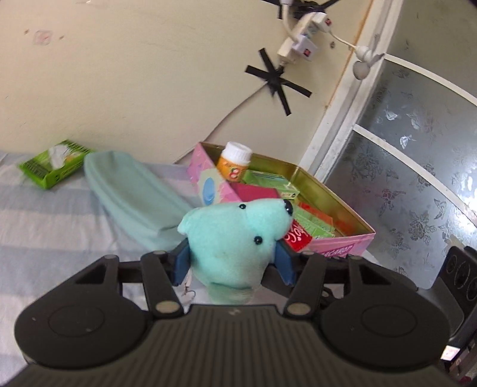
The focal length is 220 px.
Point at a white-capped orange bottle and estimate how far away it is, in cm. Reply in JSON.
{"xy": [234, 160], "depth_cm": 36.9}
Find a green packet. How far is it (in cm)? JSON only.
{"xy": [57, 163], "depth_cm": 26.6}
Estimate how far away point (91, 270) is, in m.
0.076
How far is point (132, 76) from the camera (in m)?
0.336
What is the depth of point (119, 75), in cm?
32.2
